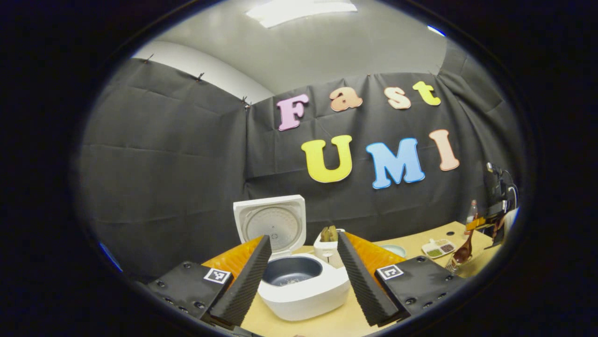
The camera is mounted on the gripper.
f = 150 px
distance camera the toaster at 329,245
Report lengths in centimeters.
58.1 cm

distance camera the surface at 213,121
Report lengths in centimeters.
102.9 cm

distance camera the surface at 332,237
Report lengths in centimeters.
64.3 cm

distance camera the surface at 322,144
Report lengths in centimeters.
103.1 cm

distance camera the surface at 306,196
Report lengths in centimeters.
101.6 cm

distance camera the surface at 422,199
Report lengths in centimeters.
70.9 cm

